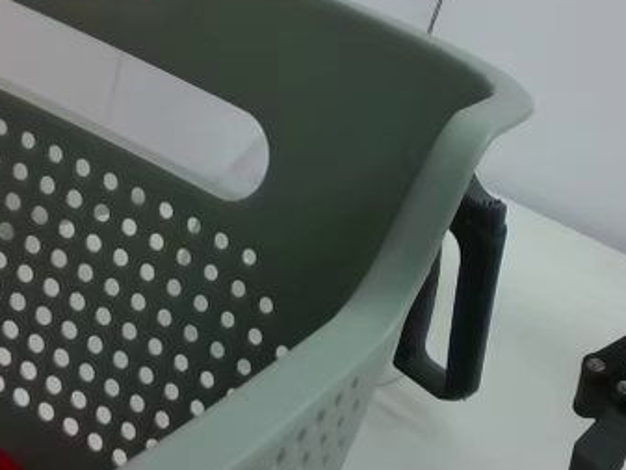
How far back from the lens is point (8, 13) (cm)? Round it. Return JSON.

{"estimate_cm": 50}

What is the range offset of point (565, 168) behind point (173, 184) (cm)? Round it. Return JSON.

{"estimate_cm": 54}

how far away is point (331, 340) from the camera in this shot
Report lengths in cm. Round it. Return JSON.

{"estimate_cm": 20}

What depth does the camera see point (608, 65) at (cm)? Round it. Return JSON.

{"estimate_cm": 84}

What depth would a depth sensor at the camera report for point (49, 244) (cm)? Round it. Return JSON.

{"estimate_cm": 35}

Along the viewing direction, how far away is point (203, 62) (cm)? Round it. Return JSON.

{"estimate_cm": 32}

